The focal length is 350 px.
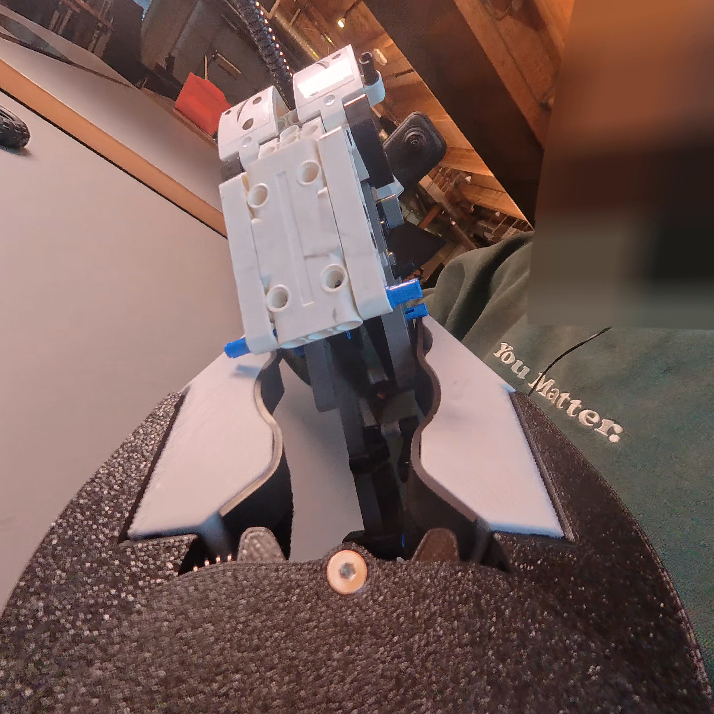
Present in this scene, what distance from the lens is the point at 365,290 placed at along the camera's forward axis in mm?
86

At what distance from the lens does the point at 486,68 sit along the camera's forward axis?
11.299 feet

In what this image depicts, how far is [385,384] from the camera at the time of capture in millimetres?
129

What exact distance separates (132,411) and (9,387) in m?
0.055

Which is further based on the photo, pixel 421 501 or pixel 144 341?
pixel 144 341

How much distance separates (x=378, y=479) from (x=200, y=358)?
0.724ft

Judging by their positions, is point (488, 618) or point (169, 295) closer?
point (488, 618)

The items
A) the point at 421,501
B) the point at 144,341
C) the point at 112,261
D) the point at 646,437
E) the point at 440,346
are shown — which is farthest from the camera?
the point at 112,261

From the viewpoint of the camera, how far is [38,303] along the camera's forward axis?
223 millimetres

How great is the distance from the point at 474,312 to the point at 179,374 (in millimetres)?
309

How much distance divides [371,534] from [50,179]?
0.473 metres

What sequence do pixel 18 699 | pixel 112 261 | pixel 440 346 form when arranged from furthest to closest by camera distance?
pixel 112 261, pixel 440 346, pixel 18 699

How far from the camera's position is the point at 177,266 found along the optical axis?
400 mm

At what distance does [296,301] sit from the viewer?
0.092 metres

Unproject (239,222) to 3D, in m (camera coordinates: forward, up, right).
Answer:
(0.099, 0.039, -0.034)

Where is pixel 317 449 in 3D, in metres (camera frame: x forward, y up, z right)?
(0.306, -0.081, -0.036)

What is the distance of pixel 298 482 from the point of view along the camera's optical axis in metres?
0.257

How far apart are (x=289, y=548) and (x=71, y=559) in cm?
16.7

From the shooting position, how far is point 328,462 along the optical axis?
30.1 cm

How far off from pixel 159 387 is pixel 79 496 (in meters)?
0.186

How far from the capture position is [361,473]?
0.128 meters

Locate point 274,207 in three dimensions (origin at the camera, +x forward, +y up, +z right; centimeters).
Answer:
(9.6, 4.1, -2.3)

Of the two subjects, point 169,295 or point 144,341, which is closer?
point 144,341
